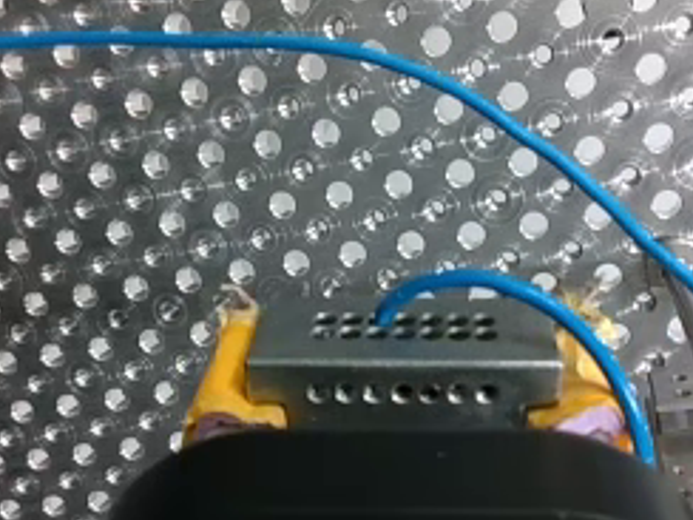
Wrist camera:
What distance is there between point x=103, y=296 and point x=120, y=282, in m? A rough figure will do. roughly 0.01 m
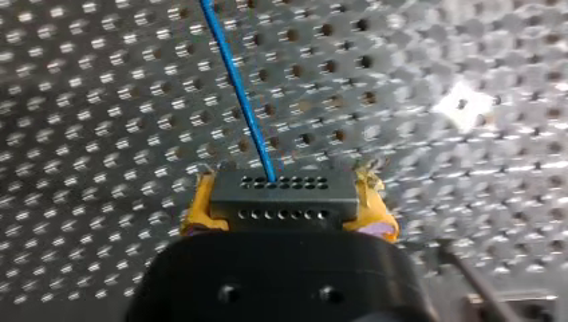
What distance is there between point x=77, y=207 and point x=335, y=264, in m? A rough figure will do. roughly 0.23 m
